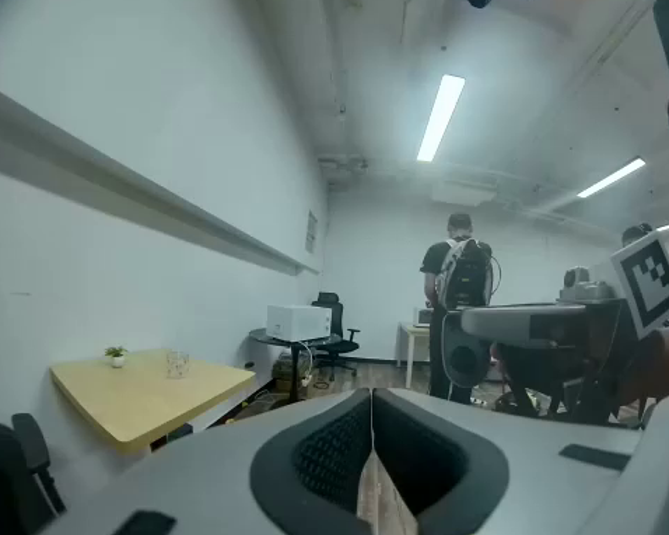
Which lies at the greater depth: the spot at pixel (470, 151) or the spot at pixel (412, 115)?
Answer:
the spot at pixel (470, 151)
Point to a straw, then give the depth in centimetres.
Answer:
not in view
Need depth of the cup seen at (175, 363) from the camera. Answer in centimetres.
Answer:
63 centimetres
